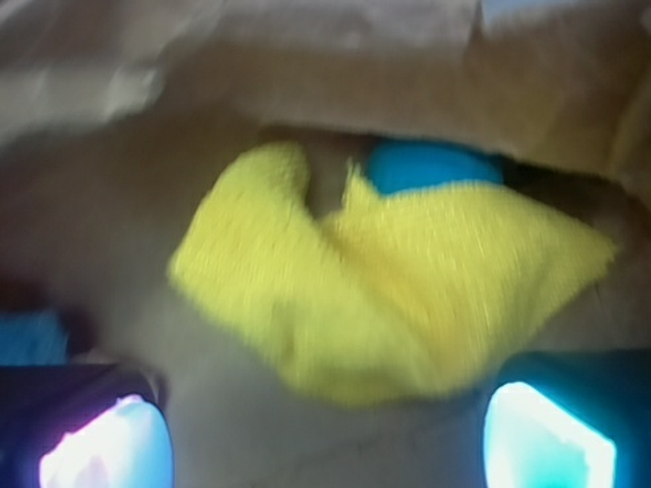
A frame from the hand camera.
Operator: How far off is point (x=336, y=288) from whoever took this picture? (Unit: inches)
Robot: around 3.6 inches
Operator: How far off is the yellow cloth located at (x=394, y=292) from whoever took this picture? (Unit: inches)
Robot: around 4.1 inches
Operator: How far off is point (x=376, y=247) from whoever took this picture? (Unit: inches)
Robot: around 4.2 inches
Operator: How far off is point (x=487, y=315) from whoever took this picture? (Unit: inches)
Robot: around 4.0 inches
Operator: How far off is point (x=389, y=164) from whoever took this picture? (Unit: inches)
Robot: around 4.7 inches
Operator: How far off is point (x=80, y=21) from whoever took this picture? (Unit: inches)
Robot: around 2.6 inches
